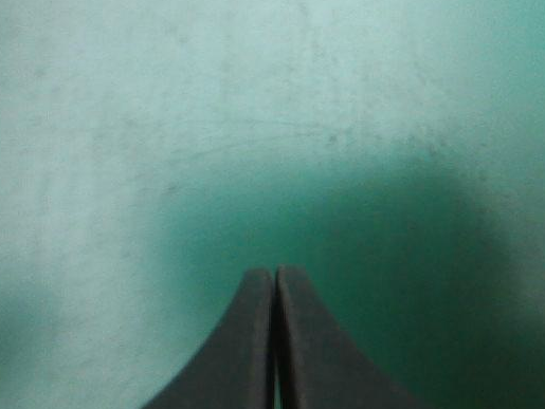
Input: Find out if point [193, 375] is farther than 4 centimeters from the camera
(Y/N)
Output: Y
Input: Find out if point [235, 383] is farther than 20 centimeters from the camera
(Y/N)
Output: N
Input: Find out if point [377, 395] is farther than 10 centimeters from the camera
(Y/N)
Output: N
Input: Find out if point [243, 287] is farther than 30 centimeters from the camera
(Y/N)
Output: N
